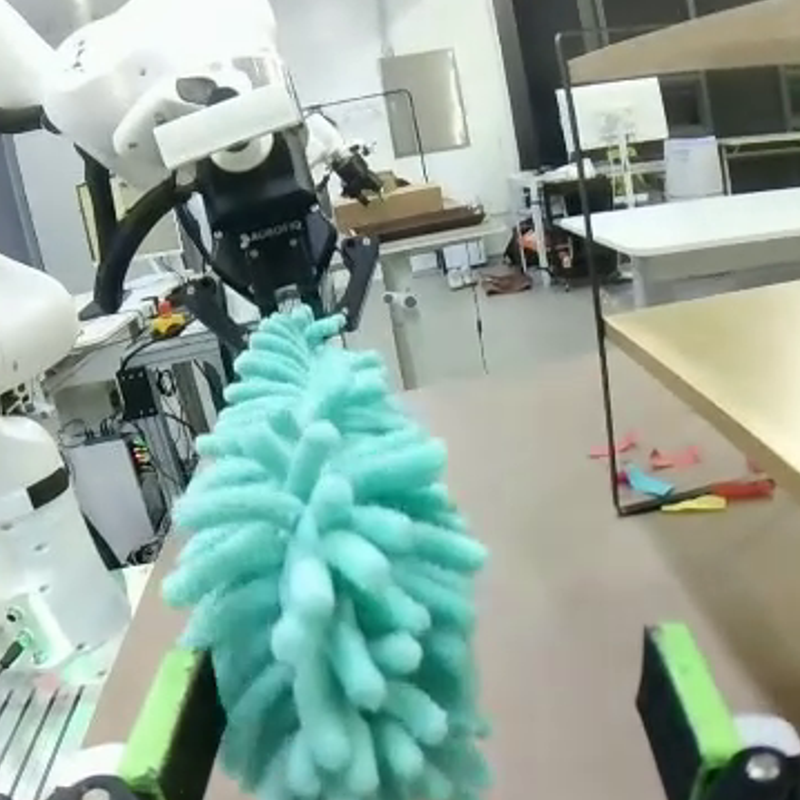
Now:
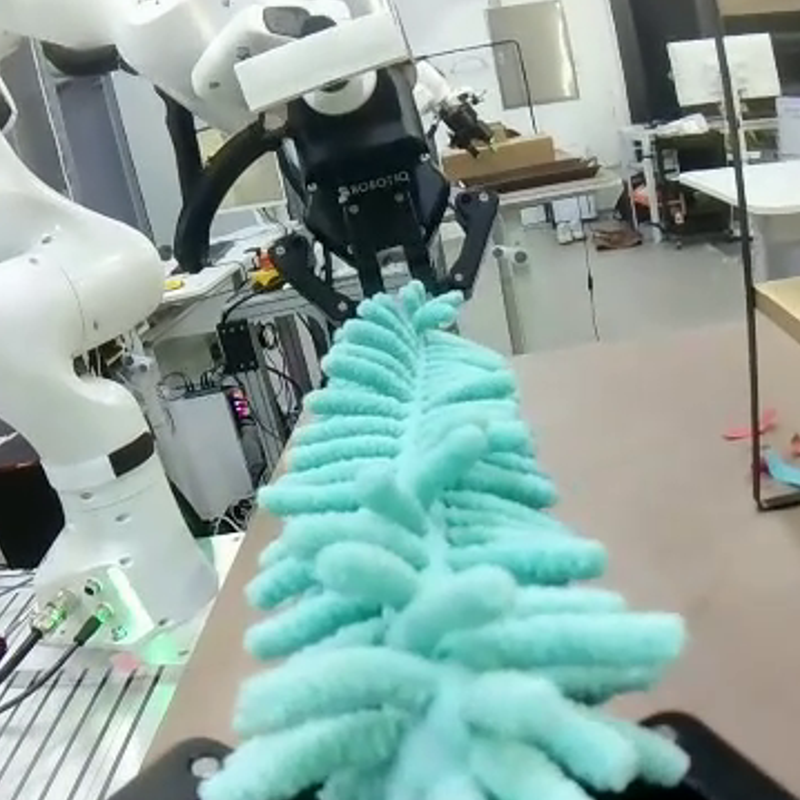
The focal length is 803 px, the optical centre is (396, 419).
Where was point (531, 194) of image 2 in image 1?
[421, 242]
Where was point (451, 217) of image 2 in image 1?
[340, 263]
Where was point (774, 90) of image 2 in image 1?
[662, 133]
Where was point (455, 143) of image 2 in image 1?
[347, 193]
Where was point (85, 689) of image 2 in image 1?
[11, 710]
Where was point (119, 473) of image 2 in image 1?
[36, 506]
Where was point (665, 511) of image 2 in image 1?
[536, 520]
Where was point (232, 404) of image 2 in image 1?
[132, 451]
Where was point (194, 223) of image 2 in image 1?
[113, 269]
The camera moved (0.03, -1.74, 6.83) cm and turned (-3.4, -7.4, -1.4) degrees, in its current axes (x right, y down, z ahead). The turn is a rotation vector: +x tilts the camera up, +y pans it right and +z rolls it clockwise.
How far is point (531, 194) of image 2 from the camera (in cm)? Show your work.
In image 1: (421, 242)
Lens distortion: small
With the camera's turn undone = (421, 242) rotated by (3.4, 7.4, 1.4) degrees = (532, 191)
Parallax in y = 191 − 194 = -3 px, too small to triangulate
Depth ≈ 206.3 cm
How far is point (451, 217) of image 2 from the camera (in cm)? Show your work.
In image 1: (340, 263)
Lens distortion: small
With the camera's turn undone = (340, 263) rotated by (3.4, 7.4, 1.4) degrees = (448, 213)
Parallax in y = 213 − 217 = -4 px, too small to triangulate
Depth ≈ 45.8 cm
